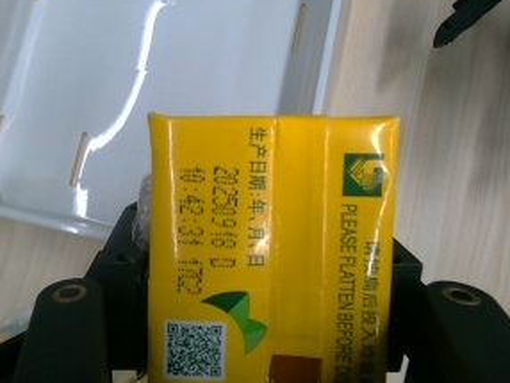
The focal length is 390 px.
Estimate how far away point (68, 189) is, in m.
0.24
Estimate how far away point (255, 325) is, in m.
0.07
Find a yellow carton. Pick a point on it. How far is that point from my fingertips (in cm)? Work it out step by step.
Where the fingertips would meet: pixel (239, 228), depth ≈ 11.4 cm
Yellow carton: pixel (273, 186), depth ≈ 6.8 cm
Forward = object depth - fingertip depth = 6.8 - 11.4 = -4.6 cm
Right of the fingertips ≈ 0.2 cm
Down from the fingertips ≈ -1.0 cm
Total distance = √(forward² + right² + down²) = √((-4.6)² + 0.2² + (-1.0)²) = 4.7 cm
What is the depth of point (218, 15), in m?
0.26
